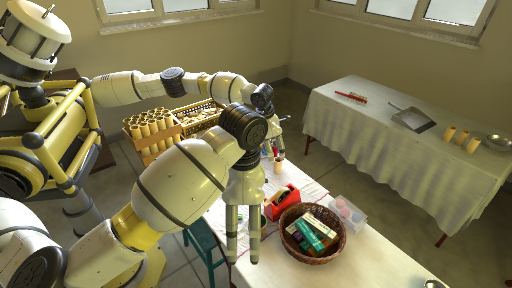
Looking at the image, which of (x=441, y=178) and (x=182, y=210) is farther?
(x=441, y=178)

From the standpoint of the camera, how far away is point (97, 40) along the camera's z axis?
230.7 cm

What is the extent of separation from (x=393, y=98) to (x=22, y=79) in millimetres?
2346

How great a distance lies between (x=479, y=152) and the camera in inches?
63.88

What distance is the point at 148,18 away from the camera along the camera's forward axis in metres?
2.551

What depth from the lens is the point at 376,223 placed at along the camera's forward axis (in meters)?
2.078

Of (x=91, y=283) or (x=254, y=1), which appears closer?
(x=91, y=283)

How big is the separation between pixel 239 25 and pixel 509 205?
3222mm

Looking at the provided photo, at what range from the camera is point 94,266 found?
45.2 centimetres

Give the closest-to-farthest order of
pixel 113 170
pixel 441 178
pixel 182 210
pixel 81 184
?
pixel 182 210
pixel 81 184
pixel 441 178
pixel 113 170

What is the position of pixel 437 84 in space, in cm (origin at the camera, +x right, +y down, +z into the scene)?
(175.2, -57.4, 250.1)

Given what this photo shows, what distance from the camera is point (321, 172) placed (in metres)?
2.536

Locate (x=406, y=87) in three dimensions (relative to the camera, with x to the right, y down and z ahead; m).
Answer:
(1.590, -0.597, 2.738)

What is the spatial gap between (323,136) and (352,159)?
0.324 metres

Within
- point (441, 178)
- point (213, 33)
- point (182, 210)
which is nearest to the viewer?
point (182, 210)

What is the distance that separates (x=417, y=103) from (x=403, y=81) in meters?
0.739

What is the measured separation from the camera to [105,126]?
2.721 metres

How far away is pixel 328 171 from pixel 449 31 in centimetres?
165.7

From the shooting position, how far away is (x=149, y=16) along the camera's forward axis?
8.295 feet

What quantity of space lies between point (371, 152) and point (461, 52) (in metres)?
1.279

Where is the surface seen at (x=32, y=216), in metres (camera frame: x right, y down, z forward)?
(-0.567, 0.184, 0.657)

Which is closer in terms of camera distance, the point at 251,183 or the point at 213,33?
the point at 251,183

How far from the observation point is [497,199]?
2.303m
